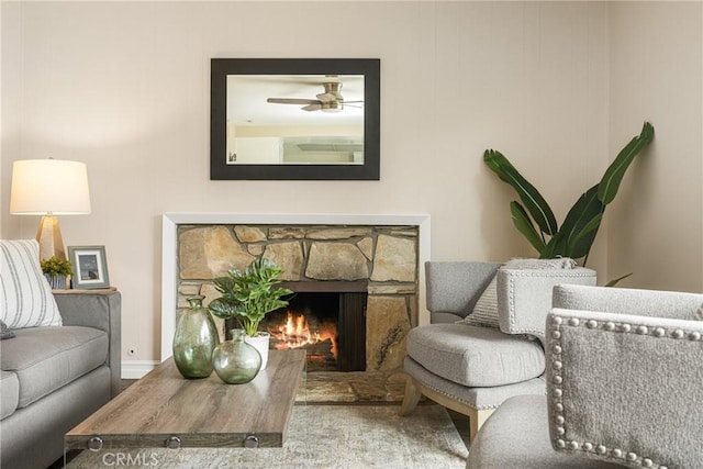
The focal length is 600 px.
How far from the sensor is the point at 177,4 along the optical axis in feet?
12.5

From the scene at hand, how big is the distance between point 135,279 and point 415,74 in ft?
7.21

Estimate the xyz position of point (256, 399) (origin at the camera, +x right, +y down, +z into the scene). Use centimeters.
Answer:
(-30, 51, 188)

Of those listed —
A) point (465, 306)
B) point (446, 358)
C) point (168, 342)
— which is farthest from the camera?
point (168, 342)

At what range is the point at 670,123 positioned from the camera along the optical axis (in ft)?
9.79

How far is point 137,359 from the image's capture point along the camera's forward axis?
3.82m

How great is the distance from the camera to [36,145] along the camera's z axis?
3.81 m

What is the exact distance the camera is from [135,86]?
12.5 feet

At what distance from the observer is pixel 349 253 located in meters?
3.77

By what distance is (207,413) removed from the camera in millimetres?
1730

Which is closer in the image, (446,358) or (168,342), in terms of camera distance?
(446,358)

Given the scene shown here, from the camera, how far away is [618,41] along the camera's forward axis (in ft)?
11.8

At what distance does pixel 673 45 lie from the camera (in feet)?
9.59

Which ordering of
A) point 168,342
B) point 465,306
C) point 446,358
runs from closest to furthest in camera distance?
point 446,358, point 465,306, point 168,342

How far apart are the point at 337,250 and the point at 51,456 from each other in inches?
79.0

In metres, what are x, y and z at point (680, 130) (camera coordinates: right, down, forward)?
(1.58, -0.50, 2.88)

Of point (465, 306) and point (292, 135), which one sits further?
point (292, 135)

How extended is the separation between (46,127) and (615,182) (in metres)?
3.41

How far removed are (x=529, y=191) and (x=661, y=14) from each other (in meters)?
1.11

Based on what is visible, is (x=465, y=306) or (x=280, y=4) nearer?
(x=465, y=306)

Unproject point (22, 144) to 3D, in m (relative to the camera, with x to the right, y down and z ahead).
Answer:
(-2.08, -0.57, 3.80)

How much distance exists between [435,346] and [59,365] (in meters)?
1.49

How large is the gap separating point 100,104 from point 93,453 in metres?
2.30
